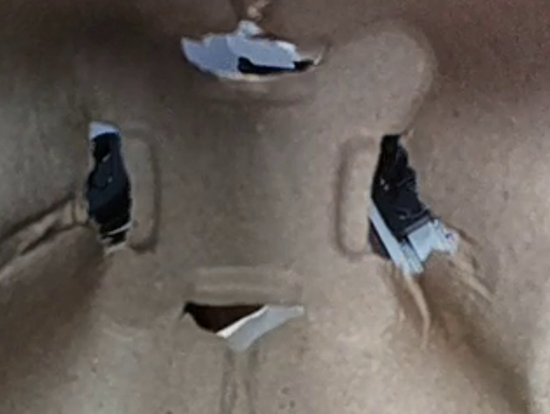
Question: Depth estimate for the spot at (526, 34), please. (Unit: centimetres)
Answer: 6.4

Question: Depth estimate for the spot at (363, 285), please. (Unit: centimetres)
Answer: 9.6

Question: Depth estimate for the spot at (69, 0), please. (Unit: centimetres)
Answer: 6.6

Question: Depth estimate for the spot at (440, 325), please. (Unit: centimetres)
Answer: 9.0

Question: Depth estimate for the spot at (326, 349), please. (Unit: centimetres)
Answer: 9.5

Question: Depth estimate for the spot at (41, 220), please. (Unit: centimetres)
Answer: 7.5

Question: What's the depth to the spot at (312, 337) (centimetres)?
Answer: 9.6

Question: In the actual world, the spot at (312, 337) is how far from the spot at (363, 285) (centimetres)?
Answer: 1.2

